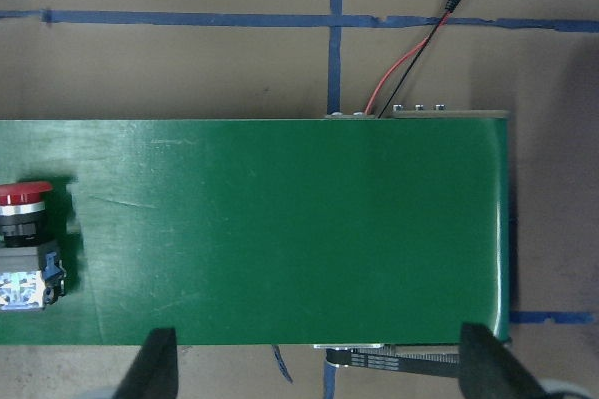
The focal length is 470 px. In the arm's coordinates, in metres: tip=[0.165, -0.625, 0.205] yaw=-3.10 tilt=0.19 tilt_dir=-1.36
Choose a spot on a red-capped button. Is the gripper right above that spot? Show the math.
Red-capped button: pixel (20, 193)
Spot straight below the gripper: (307, 273)
Error right in the picture ≈ -0.182 m
Error up in the picture ≈ 0.057 m
Picture right, in the arm's axes = (cos(yaw), sin(yaw)) = (cos(-3.10), sin(-3.10)) = (-0.999, -0.042)
Picture up, in the arm's axes = (-sin(yaw), cos(yaw)) = (0.042, -0.999)
Move = error right × picture right + error up × picture up = -0.182 × (-0.999, -0.042) + 0.057 × (0.042, -0.999) = (0.184, -0.049) m
New position = tip + move = (0.165, -0.625) + (0.184, -0.049) = (0.349, -0.674) m
Distance to move = √(0.184² + (-0.049)²) = 0.190 m
Lined up (within 0.02 m)? 0.190 ≥ 0.02, so no
